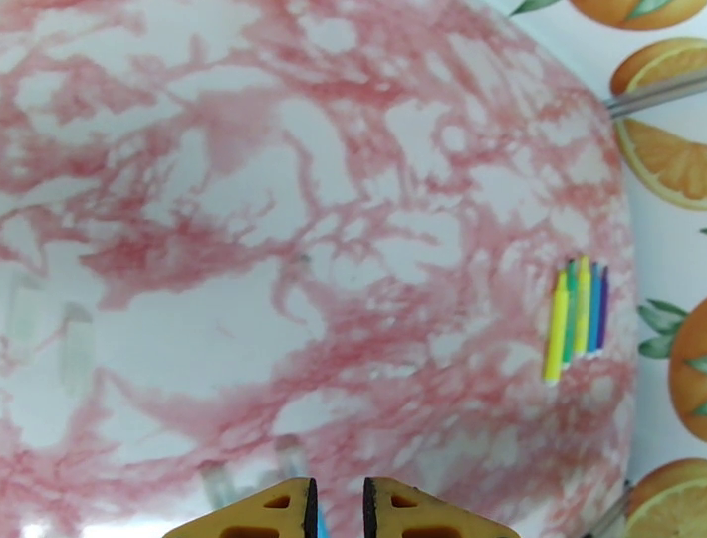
Work out whether the point at (677, 279) or the point at (515, 376) is the more distant one.
the point at (677, 279)
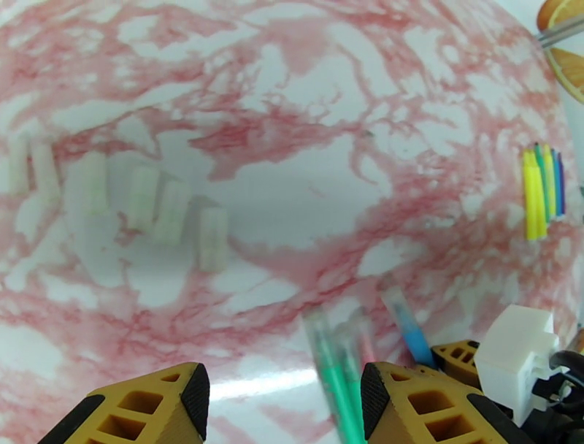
Work out whether the point at (399, 16) or the point at (168, 293) is the more distant one.
the point at (399, 16)
